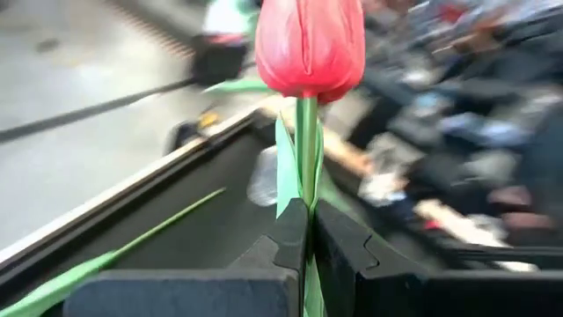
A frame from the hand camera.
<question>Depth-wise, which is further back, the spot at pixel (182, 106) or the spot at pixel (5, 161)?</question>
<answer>The spot at pixel (182, 106)</answer>
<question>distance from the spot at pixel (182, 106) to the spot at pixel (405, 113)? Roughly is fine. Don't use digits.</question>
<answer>One hundred fifty-five centimetres</answer>
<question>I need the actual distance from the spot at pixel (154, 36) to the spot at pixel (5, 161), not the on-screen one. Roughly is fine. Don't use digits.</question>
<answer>One hundred eighty centimetres</answer>
